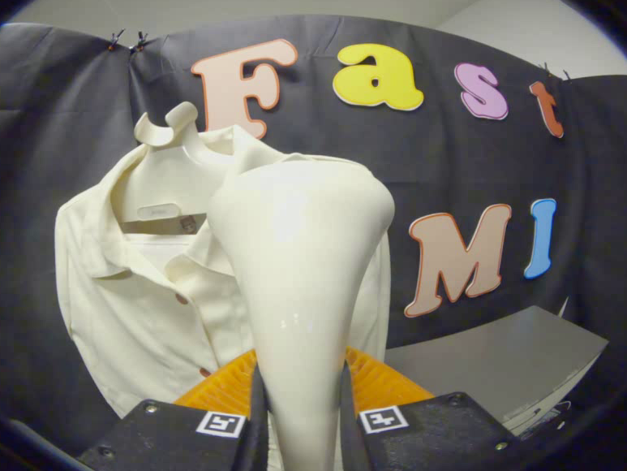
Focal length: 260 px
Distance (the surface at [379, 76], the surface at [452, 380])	79 cm.
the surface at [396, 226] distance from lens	60 cm.
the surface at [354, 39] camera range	51 cm.
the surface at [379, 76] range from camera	53 cm.
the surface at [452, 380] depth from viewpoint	34 cm.
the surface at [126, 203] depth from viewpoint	23 cm.
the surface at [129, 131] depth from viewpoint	50 cm.
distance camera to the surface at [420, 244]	61 cm.
